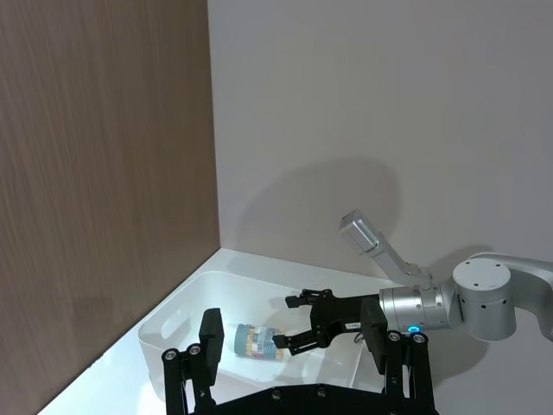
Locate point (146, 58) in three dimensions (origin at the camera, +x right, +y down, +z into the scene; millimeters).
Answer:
(-227, -249, 585)

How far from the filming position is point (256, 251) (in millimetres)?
902

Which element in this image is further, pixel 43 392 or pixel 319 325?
pixel 43 392

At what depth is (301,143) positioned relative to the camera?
2.501 feet

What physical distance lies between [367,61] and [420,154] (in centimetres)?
21.3

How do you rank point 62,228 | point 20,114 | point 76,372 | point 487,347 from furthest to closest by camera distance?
point 487,347, point 76,372, point 62,228, point 20,114

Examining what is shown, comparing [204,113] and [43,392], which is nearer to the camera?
[43,392]

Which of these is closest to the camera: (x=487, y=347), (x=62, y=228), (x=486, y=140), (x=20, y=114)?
(x=20, y=114)

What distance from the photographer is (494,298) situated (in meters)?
0.361

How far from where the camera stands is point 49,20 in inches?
16.65

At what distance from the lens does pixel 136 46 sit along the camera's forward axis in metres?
0.562

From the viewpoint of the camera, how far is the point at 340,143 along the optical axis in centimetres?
73.6

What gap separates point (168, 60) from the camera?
2.097 ft

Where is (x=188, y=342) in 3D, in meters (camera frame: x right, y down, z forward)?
(-0.155, 0.244, 0.590)

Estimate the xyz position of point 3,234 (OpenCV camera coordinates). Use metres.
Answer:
(-0.332, 0.039, 0.409)

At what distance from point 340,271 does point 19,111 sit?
696 millimetres

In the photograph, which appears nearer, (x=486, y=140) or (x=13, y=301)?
(x=13, y=301)

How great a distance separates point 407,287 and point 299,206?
0.418m

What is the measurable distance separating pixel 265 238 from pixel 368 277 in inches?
10.70

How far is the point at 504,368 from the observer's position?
0.717 metres

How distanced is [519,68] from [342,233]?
0.487 metres

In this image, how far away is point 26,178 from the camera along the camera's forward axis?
42.5 cm

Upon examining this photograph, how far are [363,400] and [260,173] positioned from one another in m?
0.711
